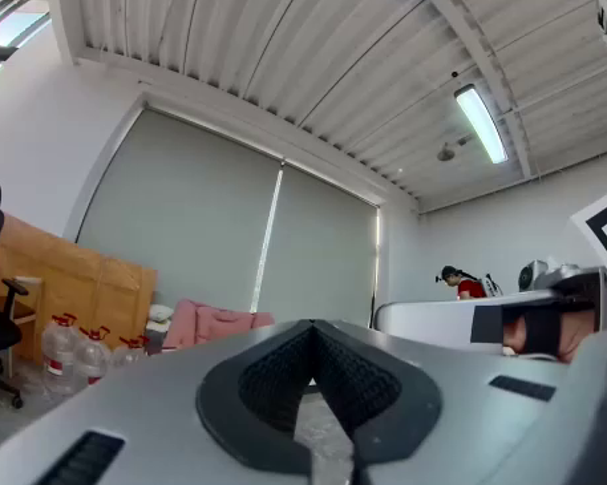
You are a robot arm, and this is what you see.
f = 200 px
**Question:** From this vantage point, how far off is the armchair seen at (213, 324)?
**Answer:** 112.9 cm.

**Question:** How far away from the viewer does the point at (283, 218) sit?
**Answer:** 221.7 cm.

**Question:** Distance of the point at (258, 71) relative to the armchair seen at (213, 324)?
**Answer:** 217.7 cm.

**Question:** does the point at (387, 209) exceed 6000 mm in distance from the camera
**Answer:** No.

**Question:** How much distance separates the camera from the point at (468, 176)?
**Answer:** 235.0 cm.

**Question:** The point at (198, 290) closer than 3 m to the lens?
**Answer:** Yes.

